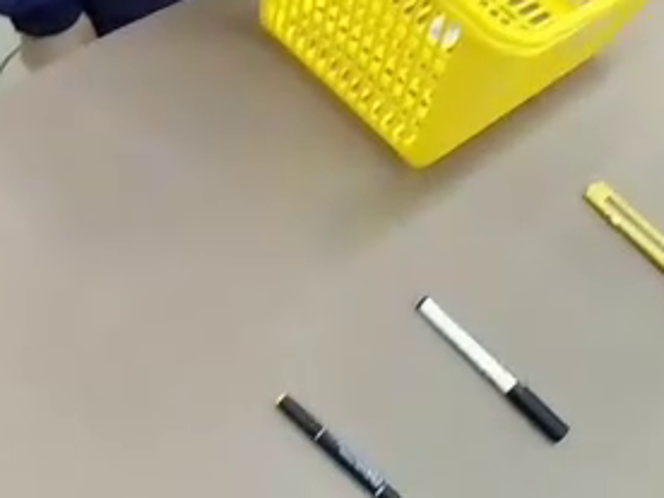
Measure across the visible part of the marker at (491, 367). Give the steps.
True size ≈ 13.7 cm
Edge pixels: (421, 299), (563, 437)
Apparent size = √((563 − 421)² + (437 − 299)²) = 198 px
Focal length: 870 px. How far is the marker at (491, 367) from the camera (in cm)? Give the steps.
Distance from the camera = focal length × true size ÷ apparent size = 870 × 13.7 ÷ 198 = 60.2 cm
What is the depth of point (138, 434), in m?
0.508
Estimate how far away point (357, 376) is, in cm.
57.2
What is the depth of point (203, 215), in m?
0.584
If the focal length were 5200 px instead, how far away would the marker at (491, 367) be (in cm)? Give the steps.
Distance from the camera = focal length × true size ÷ apparent size = 5200 × 13.7 ÷ 198 = 359.8 cm
